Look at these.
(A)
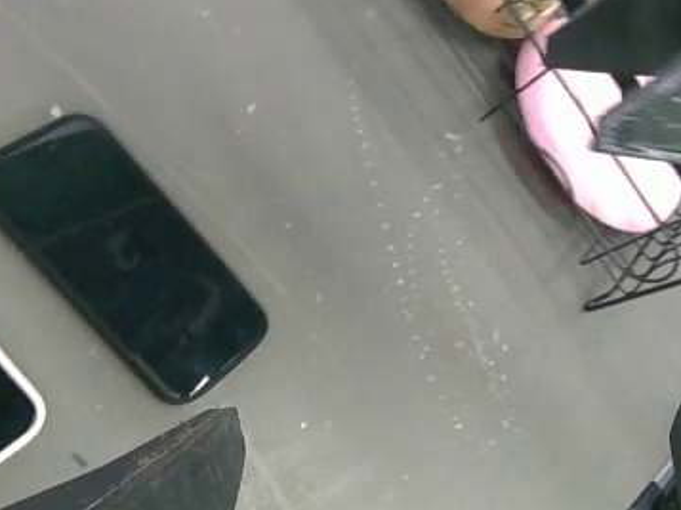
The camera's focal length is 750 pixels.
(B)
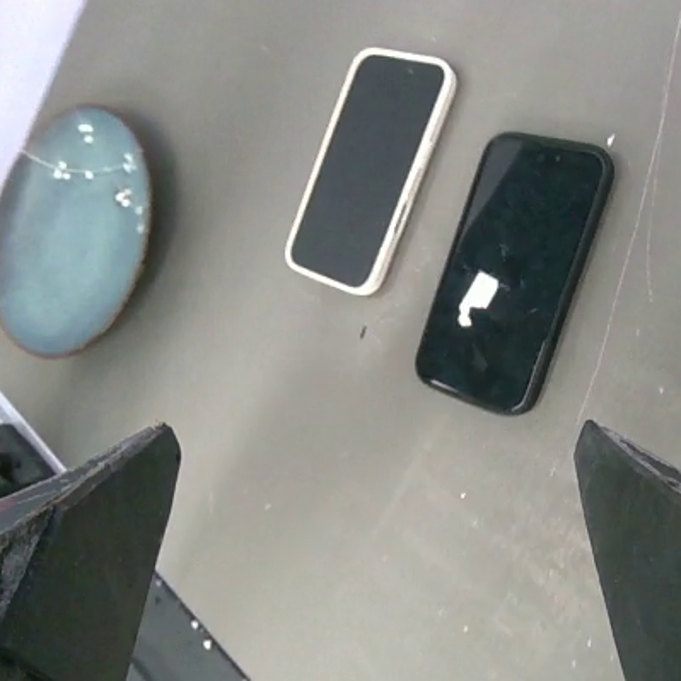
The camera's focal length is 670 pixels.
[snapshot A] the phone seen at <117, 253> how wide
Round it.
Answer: Somewhere near 8 cm.
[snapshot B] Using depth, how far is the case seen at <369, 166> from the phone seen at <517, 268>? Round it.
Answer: It's about 12 cm.
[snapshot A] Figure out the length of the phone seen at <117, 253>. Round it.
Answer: Best guess, 15 cm.
